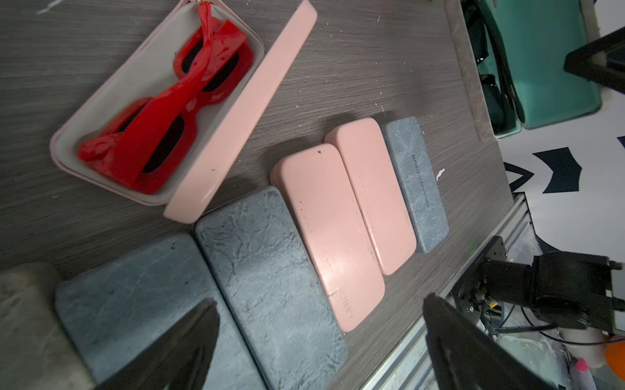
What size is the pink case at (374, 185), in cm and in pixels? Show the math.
Physical size ≈ 16.0 cm
Edges: (347, 123), (407, 259)
Apparent size = √((407 - 347)² + (259 - 123)²) = 149 px
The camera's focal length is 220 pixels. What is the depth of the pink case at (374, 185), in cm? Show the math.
Distance = focal length · physical size / apparent size = 220 · 16.0 / 149 = 23.6 cm
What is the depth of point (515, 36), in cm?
23.0
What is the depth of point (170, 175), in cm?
16.0
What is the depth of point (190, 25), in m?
0.19
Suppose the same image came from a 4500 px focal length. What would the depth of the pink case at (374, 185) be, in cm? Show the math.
Distance = focal length · physical size / apparent size = 4500 · 16.0 / 149 = 483.2 cm
